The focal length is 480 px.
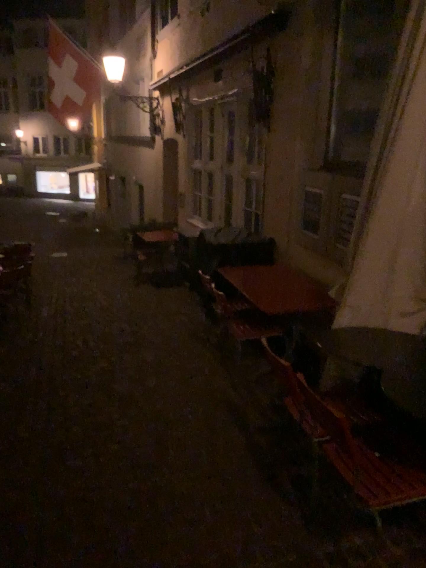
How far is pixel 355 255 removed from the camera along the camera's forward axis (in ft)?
9.07

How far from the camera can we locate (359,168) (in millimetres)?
3871

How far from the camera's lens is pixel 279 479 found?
2.54 m

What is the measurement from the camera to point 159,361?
14.0 ft

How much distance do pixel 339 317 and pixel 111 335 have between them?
290 centimetres

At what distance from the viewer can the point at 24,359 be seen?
4.39 m

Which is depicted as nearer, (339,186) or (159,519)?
(159,519)

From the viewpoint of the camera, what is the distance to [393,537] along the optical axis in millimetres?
2039

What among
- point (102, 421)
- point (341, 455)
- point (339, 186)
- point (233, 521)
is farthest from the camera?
point (339, 186)

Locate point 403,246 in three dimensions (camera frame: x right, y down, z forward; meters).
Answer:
(1.09, -0.18, 2.72)

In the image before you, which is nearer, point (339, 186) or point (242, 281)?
point (339, 186)

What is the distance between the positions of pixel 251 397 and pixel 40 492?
1.59m

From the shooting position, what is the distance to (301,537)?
2.12 metres

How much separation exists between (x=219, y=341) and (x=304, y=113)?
8.06 ft

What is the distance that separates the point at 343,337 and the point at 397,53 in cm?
162

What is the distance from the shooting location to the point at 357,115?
12.8ft

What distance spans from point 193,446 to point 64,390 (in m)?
1.34

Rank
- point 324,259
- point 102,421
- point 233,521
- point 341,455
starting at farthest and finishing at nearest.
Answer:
1. point 324,259
2. point 102,421
3. point 233,521
4. point 341,455

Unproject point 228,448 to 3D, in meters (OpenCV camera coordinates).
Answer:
(0.10, 1.02, 2.84)

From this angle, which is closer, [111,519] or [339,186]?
[111,519]

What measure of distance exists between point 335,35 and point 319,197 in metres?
1.41

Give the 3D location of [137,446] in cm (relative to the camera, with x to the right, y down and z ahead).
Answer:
(-45, 102, 291)

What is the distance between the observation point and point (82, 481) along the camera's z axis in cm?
257
